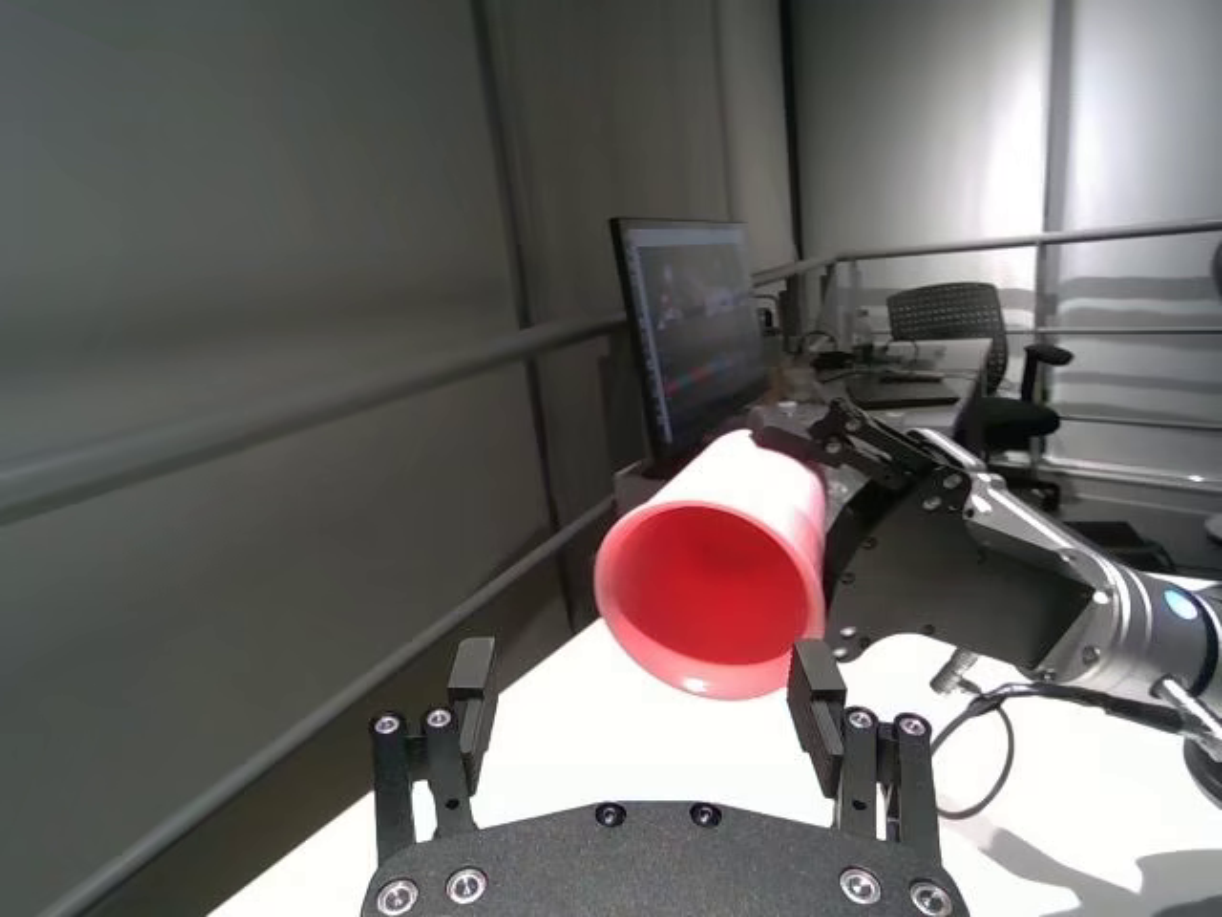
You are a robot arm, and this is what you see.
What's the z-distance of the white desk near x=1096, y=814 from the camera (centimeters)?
The white desk near x=1096, y=814 sits 42.9 cm from the camera.
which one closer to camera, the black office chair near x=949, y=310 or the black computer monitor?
Comparing how far the black office chair near x=949, y=310 and the black computer monitor are from the camera, the nearer is the black computer monitor.
